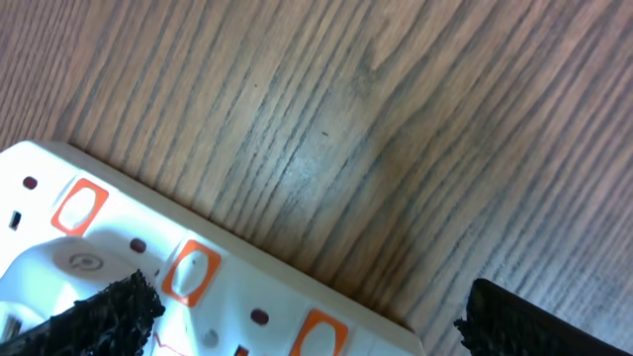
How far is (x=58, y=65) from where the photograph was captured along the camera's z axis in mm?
153

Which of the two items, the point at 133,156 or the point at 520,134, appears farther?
the point at 133,156

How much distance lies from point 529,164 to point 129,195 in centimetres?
15.7

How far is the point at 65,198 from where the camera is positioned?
0.13 metres

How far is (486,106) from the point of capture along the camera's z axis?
121 mm

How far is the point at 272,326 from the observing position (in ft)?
0.38

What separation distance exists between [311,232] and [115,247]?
7.7cm

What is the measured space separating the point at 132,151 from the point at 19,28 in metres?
0.09

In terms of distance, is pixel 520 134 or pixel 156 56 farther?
pixel 156 56

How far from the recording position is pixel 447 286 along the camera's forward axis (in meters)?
0.13

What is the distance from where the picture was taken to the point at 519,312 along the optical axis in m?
0.07

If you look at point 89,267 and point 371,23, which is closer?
point 89,267

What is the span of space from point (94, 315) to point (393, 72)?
0.12 meters

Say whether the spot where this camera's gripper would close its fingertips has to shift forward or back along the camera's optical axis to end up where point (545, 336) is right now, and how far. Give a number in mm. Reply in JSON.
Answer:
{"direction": "back", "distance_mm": 30}

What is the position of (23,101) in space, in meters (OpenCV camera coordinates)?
(-0.144, -0.037, 0.158)

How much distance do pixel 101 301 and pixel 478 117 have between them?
132 mm

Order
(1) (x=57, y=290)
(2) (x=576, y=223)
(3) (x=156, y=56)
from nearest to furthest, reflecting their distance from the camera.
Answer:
(1) (x=57, y=290)
(2) (x=576, y=223)
(3) (x=156, y=56)

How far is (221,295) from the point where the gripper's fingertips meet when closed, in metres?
0.04

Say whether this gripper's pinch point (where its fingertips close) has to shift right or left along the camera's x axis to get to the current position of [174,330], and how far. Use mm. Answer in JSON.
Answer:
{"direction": "left", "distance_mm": 51}

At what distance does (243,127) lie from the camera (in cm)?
13.8

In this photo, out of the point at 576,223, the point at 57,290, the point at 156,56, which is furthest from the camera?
the point at 156,56

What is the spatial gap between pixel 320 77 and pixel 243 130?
0.04m

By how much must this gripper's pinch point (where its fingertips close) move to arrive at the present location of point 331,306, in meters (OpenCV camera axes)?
(0.007, 0.013, 0.023)

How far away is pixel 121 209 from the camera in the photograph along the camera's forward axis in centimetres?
12.8

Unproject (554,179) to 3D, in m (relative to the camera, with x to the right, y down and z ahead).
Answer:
(0.089, 0.001, 0.118)

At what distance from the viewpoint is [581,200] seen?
11.7 cm

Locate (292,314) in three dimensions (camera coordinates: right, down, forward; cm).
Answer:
(-0.8, 5.0, 11.5)
